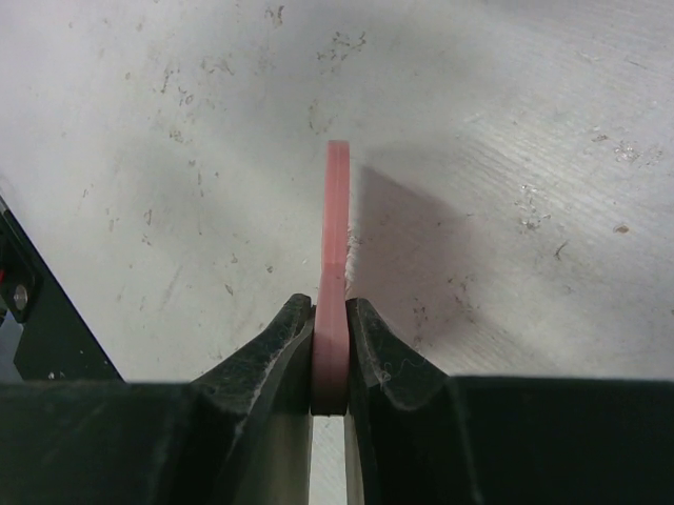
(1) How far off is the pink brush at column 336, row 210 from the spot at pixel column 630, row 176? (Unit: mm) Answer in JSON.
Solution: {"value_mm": 145}
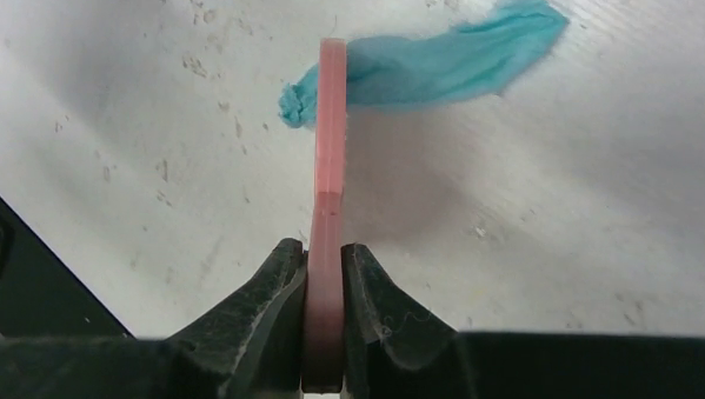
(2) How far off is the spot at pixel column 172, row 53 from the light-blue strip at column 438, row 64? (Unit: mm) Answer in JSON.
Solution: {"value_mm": 178}
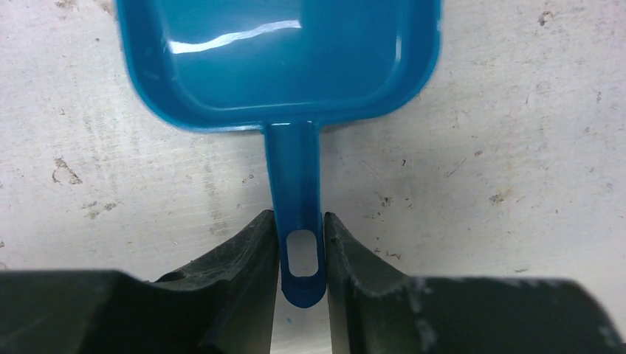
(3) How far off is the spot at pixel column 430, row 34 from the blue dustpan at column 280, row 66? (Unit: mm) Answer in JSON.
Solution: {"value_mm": 61}
